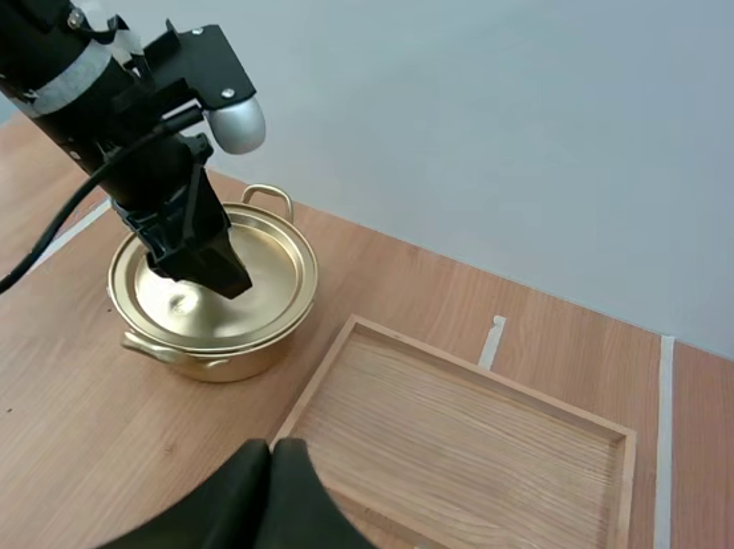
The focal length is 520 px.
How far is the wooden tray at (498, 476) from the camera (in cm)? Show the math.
True size ≈ 25.8 cm
Edge pixels: (310, 382), (626, 538)
Apparent size = √((626 - 310)² + (538 - 382)²) = 352 px
Depth = focal length · true size / apparent size = 520 · 25.8 / 352 = 38.1 cm
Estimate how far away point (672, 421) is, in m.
0.457
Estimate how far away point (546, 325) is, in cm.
51.8
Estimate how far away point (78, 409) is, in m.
0.418
